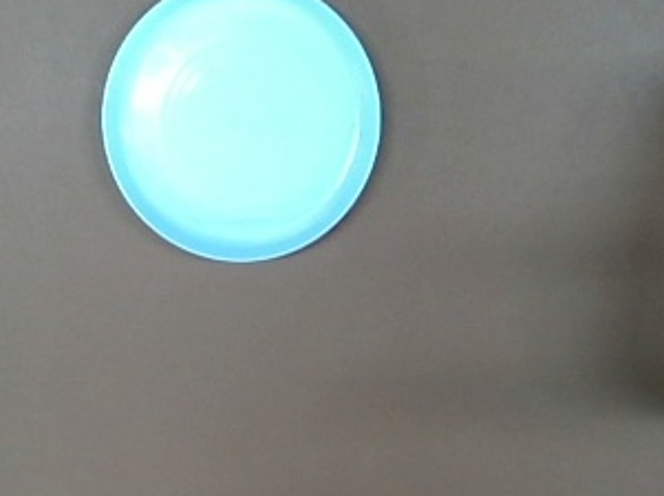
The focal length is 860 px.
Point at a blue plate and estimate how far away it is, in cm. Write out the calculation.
Pixel: (241, 106)
Edge pixels: (102, 119), (380, 119)
Apparent size = 380 − 102 = 278 px
Actual size ≈ 18.5 cm
Distance = focal length × actual size / apparent size = 860 × 18.5 / 278 = 57.2 cm
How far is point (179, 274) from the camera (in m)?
0.609
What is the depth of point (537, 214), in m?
0.591
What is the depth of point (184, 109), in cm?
57.4
